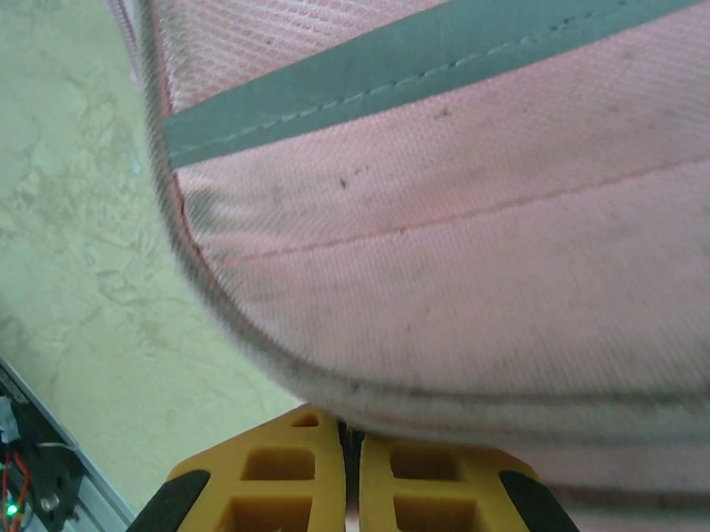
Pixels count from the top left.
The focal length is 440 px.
Input: Which one is deeper in the image, the point at 341,394 or the point at 117,123? Return JSON.
Output: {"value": "point at 117,123"}
Input: What is the Euclidean distance between the point at 341,394 and the point at 161,72? I need it in millimetres. Return JSON.
Output: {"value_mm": 67}
Input: depth from camera for the point at 68,87
I need it in millimetres. Return JSON.
Output: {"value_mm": 274}
Input: depth of the point at 60,316
I need it in millimetres. Return JSON.
Output: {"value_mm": 308}
Input: Give me the range from the camera to the point at 44,115. I need it in millimetres. Return JSON.
Output: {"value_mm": 291}
Input: distance camera the point at 320,482
I need it in millimetres. Return JSON.
Output: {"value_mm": 60}
Input: the depth at the point at 161,72? I need it in millimetres. Return JSON.
Output: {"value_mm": 81}
